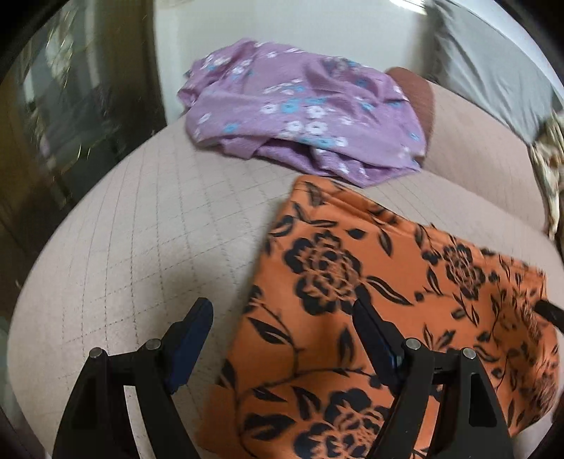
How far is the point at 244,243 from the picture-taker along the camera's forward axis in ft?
0.713

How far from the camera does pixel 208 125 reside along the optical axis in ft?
0.970

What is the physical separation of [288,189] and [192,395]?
25.4 cm

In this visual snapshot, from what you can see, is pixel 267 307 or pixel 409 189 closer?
pixel 267 307

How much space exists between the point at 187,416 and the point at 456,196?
0.530m

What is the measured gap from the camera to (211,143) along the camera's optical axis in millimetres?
317

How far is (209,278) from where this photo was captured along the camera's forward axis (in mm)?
189

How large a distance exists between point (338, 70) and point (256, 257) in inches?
17.49

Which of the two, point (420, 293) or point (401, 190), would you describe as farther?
point (401, 190)

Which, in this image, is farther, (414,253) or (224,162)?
(224,162)

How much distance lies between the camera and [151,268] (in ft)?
0.624

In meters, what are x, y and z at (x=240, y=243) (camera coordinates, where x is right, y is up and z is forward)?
(-0.042, 0.000, 0.218)

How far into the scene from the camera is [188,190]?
27.1cm

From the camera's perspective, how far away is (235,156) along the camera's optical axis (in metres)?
0.329

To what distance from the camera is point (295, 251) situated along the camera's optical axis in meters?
0.174

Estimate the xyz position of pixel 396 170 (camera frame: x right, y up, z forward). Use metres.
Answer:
(0.202, 0.128, 0.327)

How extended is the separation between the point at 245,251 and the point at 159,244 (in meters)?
0.098

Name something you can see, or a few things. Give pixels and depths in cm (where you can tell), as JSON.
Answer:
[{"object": "crumpled purple flowered garment", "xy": [300, 109], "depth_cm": 26.5}, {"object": "patterned fabric", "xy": [550, 165]}, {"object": "grey cloth", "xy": [494, 63]}, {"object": "beige quilted cushion", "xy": [140, 219], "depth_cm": 23.3}]
